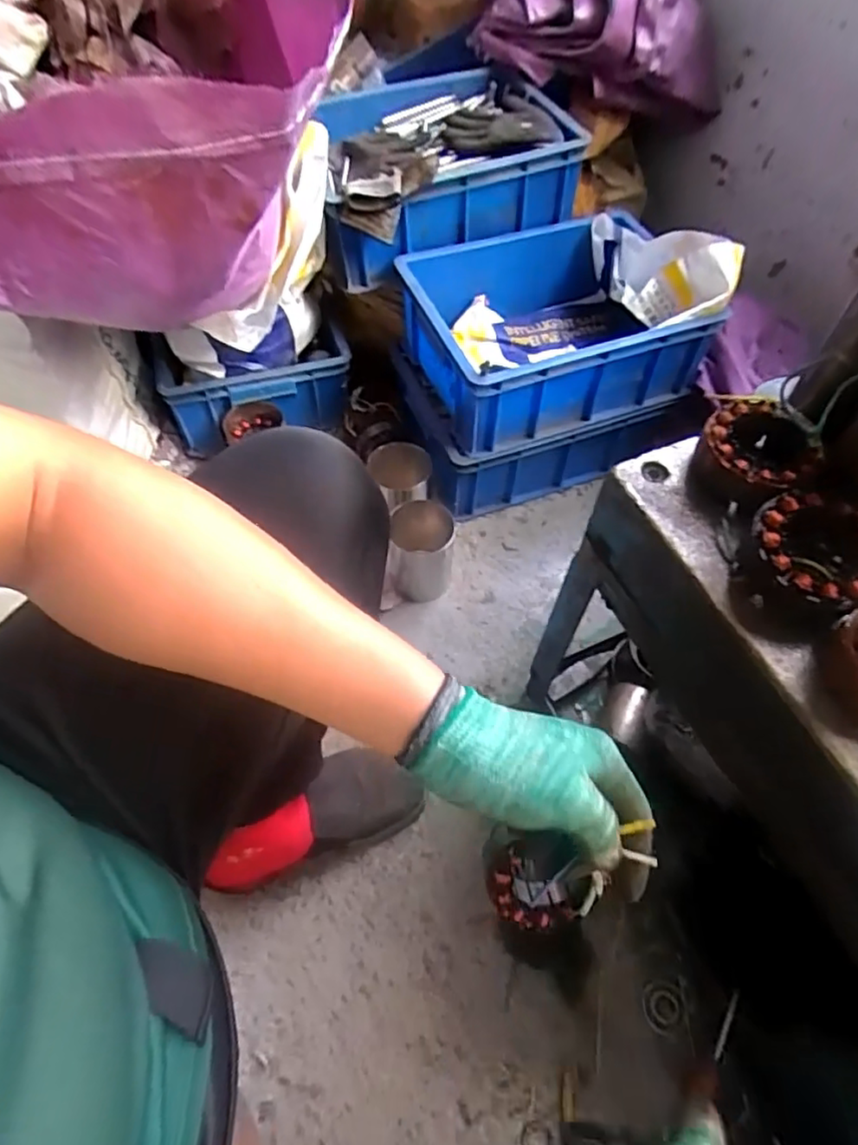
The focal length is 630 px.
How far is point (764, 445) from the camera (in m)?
0.456
